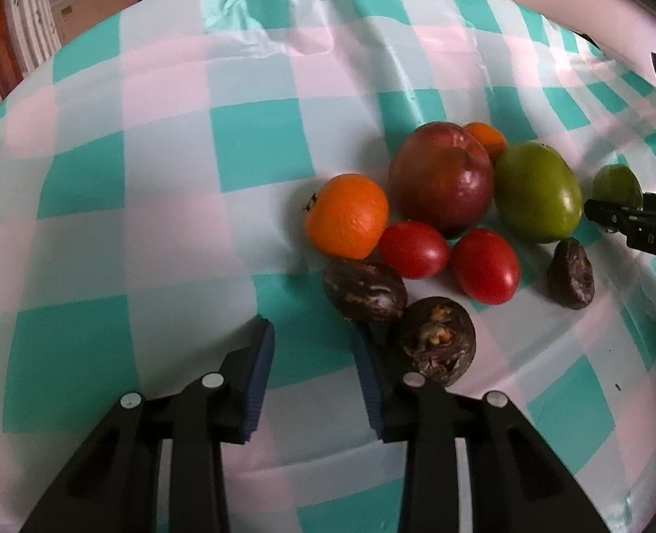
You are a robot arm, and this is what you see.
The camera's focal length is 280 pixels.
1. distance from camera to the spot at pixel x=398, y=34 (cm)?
14.2 centimeters
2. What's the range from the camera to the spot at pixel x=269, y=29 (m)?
0.129 meters
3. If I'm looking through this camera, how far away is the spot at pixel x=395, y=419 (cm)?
6.5 centimeters
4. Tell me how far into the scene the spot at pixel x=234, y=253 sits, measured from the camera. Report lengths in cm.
13.3 centimeters
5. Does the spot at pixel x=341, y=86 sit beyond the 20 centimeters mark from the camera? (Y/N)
N
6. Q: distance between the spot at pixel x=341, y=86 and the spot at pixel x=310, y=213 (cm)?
9.9 centimeters
